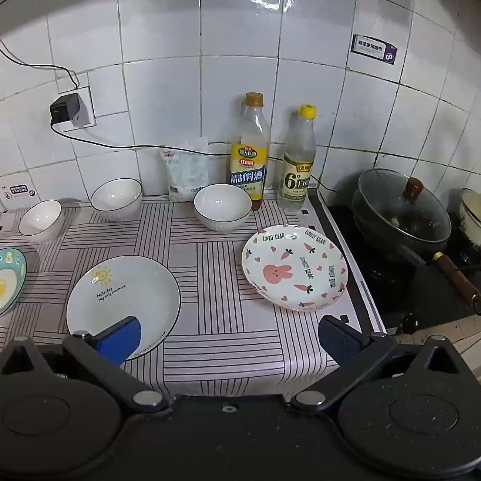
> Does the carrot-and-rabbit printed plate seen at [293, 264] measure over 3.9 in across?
yes
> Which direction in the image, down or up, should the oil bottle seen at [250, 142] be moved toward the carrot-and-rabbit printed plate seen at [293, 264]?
down
